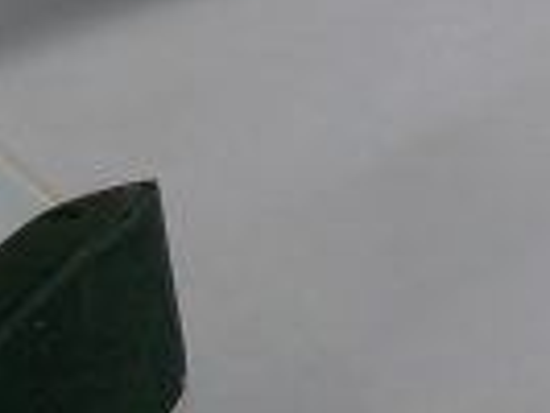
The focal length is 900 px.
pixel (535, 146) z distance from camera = 230 millimetres
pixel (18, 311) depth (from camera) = 78 millimetres
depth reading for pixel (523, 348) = 207 millimetres
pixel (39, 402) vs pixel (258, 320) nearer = pixel (39, 402)
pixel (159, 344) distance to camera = 99 millimetres
